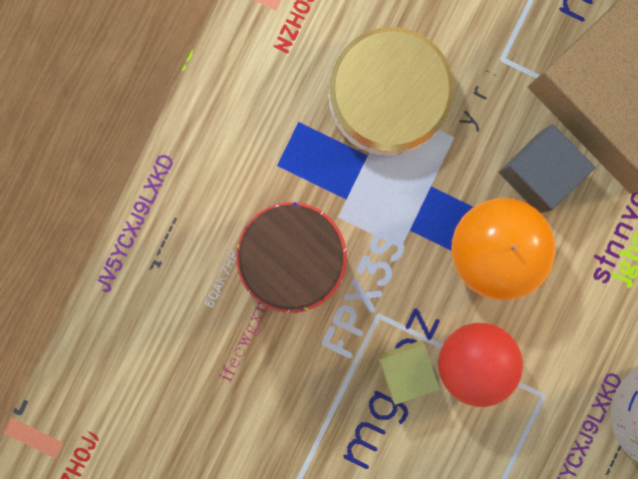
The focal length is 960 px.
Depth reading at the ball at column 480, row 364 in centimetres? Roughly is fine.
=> 62
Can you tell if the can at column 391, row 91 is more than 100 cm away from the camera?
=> Nope
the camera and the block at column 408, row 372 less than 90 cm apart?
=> Yep
